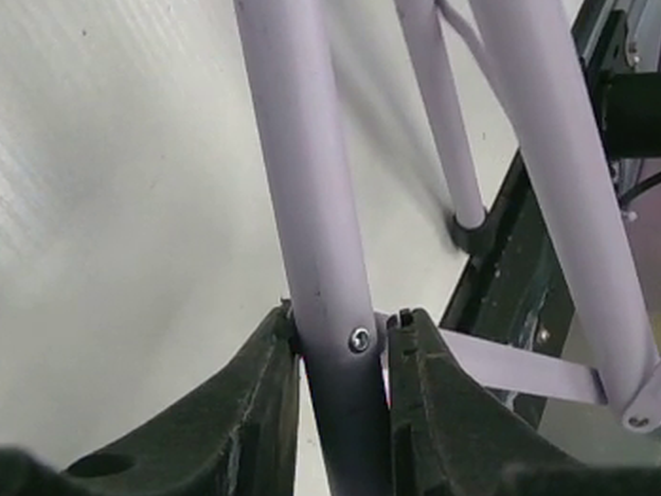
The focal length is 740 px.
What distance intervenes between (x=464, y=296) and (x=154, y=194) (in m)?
0.212

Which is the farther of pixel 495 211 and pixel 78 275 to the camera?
pixel 495 211

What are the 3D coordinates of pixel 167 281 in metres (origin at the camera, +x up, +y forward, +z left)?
(-0.009, 0.213, 0.045)

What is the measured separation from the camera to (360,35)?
284 mm

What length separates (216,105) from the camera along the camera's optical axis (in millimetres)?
223

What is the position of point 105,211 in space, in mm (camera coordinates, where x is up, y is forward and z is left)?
(9, 194, 57)

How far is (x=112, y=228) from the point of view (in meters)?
0.196

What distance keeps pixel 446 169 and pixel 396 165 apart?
0.025 m

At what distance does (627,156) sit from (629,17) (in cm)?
15.4

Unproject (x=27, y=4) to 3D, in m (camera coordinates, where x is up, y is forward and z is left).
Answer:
(0.056, 0.172, 0.069)

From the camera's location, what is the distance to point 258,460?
7.9 centimetres

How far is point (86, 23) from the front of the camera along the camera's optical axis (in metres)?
0.185

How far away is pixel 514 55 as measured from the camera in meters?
0.154

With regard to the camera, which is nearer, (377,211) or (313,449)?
(313,449)

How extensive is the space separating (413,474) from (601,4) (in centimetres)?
55.2

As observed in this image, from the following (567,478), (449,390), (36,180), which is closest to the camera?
(567,478)

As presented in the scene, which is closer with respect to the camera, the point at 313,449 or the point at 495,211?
the point at 313,449

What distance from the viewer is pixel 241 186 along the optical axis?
23.4 centimetres

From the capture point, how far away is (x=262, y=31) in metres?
0.108

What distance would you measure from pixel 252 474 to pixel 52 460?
0.423ft

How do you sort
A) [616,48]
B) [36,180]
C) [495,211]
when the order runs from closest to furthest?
[36,180] < [495,211] < [616,48]

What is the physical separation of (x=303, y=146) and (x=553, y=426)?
1.383ft

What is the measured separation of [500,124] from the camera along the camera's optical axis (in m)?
0.402
